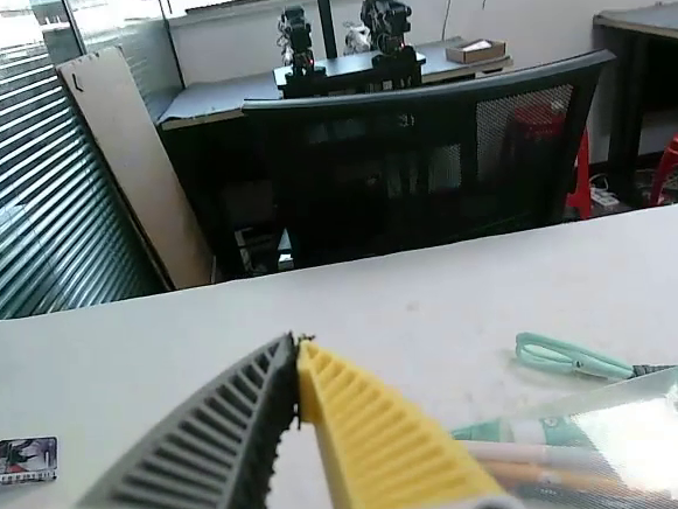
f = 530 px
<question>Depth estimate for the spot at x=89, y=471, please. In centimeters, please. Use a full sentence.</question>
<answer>The camera sees the spot at x=89, y=471 at a depth of 44.8 centimetres.</answer>
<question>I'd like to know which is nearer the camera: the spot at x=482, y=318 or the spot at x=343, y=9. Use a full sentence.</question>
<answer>Between the spot at x=482, y=318 and the spot at x=343, y=9, the one closer to the camera is the spot at x=482, y=318.</answer>
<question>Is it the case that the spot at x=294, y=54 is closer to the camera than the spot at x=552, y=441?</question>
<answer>no</answer>
